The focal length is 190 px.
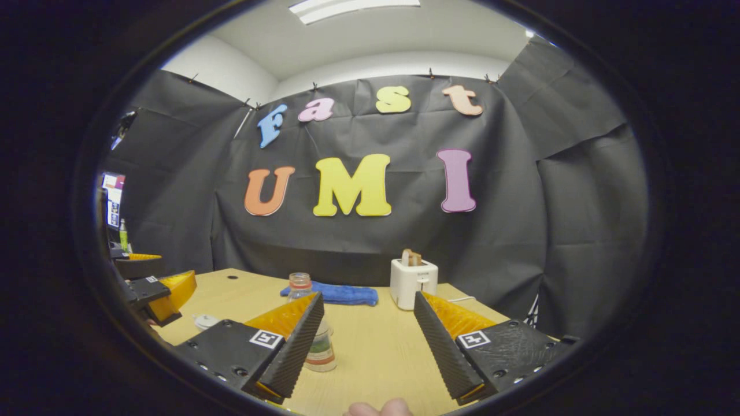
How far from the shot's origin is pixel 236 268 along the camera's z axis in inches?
31.95

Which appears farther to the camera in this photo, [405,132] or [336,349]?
[405,132]

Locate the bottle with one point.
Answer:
[322,346]

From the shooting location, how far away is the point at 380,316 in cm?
45.2

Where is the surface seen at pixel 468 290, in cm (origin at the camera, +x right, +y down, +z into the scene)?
(40.0, 36.5, 62.7)

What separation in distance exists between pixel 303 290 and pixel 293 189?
2.384 ft

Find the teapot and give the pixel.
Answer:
(205, 321)

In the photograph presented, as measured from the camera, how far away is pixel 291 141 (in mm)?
918

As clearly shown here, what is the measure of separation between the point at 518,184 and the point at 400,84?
948mm

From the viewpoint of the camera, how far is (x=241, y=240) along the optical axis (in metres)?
0.822

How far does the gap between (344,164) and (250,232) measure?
0.631m

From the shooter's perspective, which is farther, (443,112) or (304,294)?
(443,112)

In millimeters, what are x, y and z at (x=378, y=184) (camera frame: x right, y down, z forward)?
(28, -134, 757)

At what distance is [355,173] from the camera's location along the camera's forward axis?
788 mm

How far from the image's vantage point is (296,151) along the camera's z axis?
89.1 cm

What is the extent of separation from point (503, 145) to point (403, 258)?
737mm

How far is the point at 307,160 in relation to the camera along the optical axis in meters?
0.859

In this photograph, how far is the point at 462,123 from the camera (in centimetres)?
73.4

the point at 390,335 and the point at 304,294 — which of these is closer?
the point at 304,294
